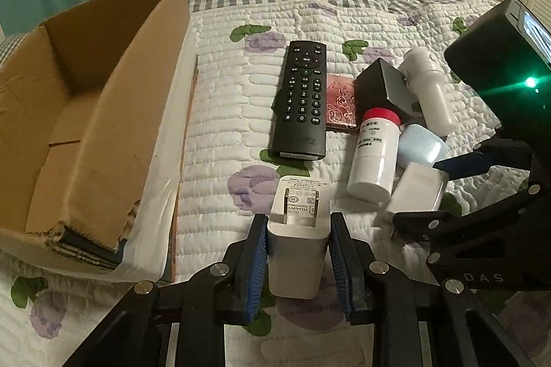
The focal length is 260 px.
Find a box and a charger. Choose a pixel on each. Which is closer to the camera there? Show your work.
Box: pixel (79, 129), depth ≈ 19.2 cm
Charger: pixel (297, 237), depth ≈ 10.1 cm
Compare the depths: 10.1 < 19.2
Answer: charger
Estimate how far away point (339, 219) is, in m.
0.109
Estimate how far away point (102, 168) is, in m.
0.072
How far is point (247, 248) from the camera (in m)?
0.089
